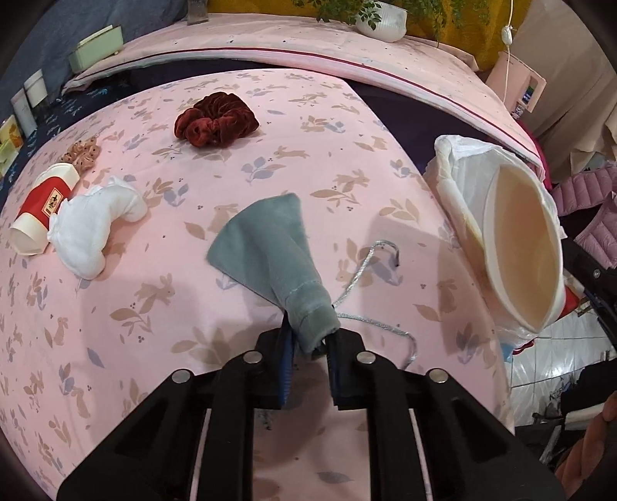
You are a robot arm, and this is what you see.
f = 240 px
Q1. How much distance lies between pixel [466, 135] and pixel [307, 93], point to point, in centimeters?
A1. It comes to 30.7 centimeters.

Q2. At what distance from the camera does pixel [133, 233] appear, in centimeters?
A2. Pixel [133, 233] sits about 13.9 centimeters away.

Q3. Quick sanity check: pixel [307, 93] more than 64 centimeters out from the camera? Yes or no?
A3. no

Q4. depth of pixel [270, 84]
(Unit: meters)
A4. 0.267 meters or so.

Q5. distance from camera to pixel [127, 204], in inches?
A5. 4.8 inches or so.

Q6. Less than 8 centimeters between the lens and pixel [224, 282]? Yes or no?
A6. no

